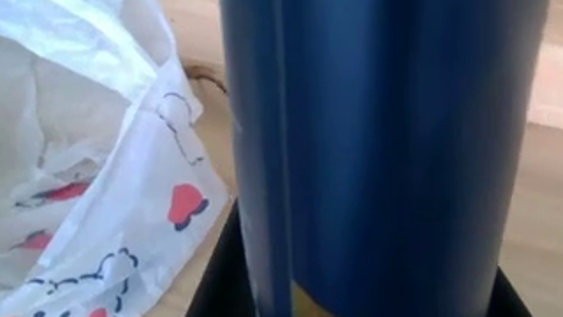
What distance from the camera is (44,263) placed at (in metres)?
0.311

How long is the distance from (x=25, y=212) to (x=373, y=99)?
401mm

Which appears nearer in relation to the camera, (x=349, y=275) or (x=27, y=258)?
(x=349, y=275)

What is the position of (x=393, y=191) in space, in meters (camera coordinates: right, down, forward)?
(0.010, 0.003, 0.054)

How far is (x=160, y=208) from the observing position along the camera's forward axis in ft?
1.084

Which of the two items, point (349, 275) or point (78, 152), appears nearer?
point (349, 275)

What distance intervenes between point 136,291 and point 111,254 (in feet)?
0.089

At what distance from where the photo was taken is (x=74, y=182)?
44.2cm

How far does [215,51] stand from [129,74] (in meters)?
0.273

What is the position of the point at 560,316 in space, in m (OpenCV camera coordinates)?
(0.165, 0.093, 0.327)

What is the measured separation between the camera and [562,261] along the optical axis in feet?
1.230

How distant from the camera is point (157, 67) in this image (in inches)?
16.35

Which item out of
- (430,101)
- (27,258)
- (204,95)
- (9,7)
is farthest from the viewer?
(204,95)

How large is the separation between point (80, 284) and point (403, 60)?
11.24 inches

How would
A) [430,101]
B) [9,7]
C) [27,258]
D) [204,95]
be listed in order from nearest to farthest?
[430,101] < [27,258] < [9,7] < [204,95]

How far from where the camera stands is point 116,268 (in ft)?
1.015

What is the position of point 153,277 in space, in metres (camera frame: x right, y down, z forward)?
(-0.073, 0.069, 0.326)

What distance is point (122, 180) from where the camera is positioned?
33.6 cm

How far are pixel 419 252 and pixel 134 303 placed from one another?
0.941 ft

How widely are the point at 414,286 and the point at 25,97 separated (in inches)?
19.96

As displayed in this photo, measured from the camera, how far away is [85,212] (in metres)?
0.328

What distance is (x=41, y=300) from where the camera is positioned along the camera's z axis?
0.287 m
